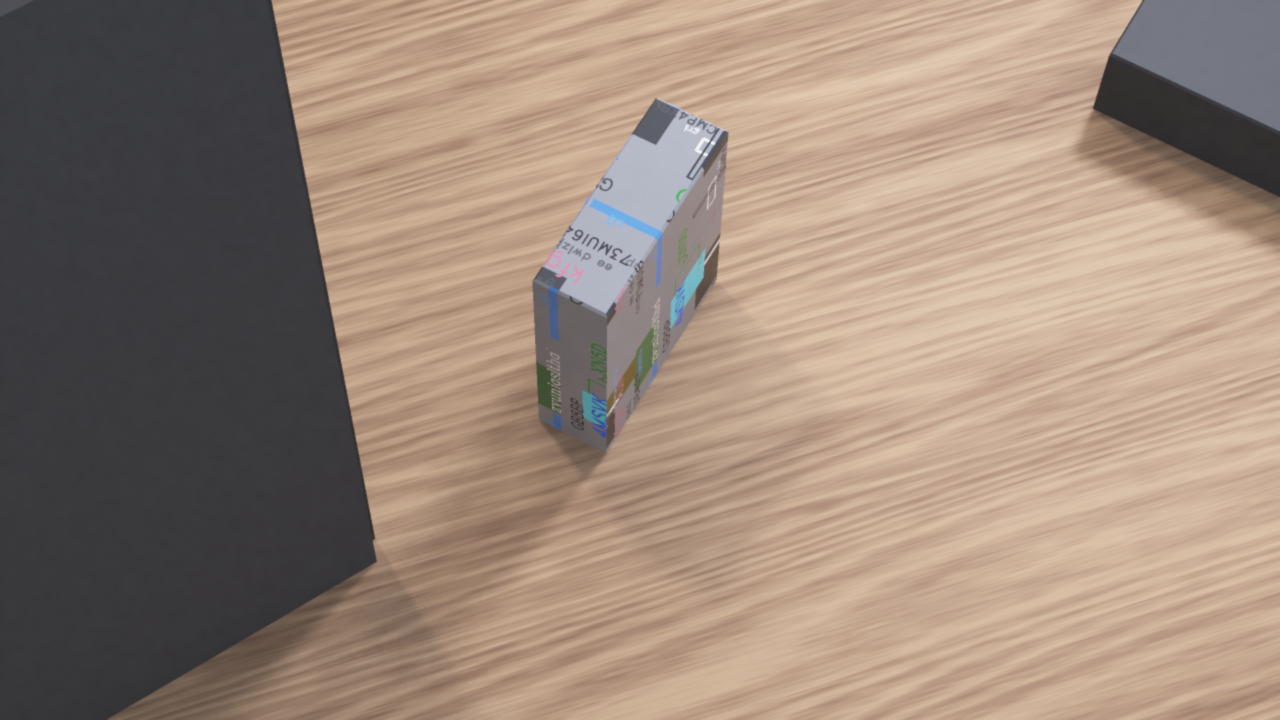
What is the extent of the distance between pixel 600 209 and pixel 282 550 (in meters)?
0.14

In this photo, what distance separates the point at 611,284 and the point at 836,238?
0.13 m

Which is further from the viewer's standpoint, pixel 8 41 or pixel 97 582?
pixel 97 582

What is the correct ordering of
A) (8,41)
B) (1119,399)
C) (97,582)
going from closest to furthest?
(8,41), (97,582), (1119,399)

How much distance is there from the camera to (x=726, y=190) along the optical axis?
2.715 feet

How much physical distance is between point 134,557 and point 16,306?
0.456ft

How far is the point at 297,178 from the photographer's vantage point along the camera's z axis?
1.870 ft

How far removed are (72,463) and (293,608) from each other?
15.5 centimetres

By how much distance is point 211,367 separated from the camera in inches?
24.14

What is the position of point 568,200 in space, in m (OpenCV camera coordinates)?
(-0.024, -0.053, 0.825)

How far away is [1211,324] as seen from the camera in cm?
80.6

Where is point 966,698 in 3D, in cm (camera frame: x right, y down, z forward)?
(9.8, 10.1, 74.3)

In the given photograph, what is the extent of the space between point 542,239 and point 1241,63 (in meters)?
0.24

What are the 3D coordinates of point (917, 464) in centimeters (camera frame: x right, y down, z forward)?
(8.7, 3.3, 78.0)

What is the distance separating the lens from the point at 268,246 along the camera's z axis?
58.5 cm

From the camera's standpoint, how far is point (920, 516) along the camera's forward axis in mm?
771

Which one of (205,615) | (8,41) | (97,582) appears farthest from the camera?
(205,615)

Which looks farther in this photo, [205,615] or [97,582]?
[205,615]

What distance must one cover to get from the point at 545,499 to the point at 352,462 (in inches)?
3.57

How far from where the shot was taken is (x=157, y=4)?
492 mm

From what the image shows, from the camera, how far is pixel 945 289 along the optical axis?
81.0cm

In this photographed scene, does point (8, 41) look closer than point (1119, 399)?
Yes

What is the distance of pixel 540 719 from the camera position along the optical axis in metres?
0.74
